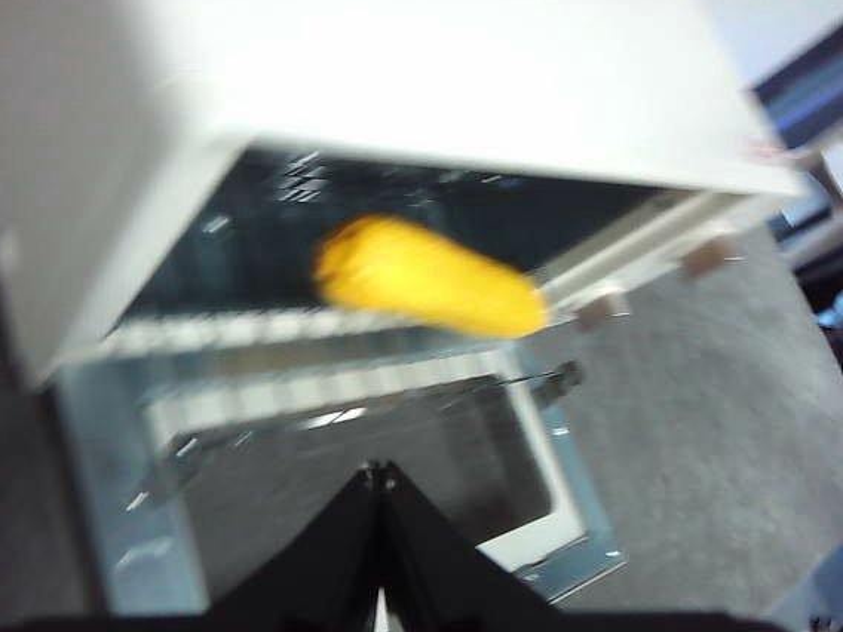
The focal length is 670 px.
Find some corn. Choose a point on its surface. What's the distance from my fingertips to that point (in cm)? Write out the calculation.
Where the fingertips would meet: pixel (384, 511), depth: about 12.3 cm
Corn: pixel (429, 276), depth: about 28.3 cm
Forward = object depth - fingertip depth = 28.3 - 12.3 = 16.0 cm
Right of the fingertips: about 2.0 cm
Down from the fingertips: about -6.0 cm
Distance = sqrt(forward^2 + right^2 + down^2) = sqrt(16.0^2 + 2.0^2 + (-6.0)^2) = 17.2 cm
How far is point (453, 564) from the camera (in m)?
0.090
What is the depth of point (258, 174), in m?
0.375
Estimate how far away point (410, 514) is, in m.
0.106
